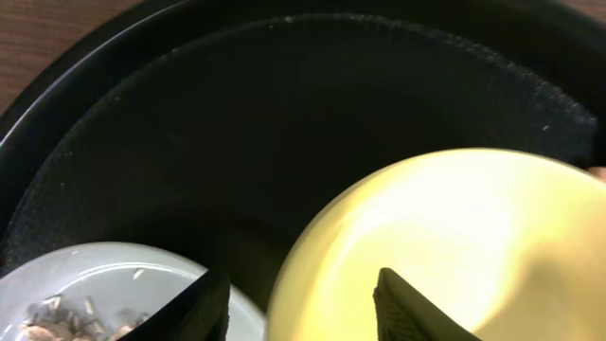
(1) What lateral offset separates the pale round plate at column 87, row 271 from the gripper's fingertips? I need it in cm. Don't use digits.
Solution: Ten centimetres left.
(2) Along the direction of approach, how far does the pale round plate at column 87, row 271 lie ahead of the tips? I need it in cm. Don't use digits.
Solution: Four centimetres.
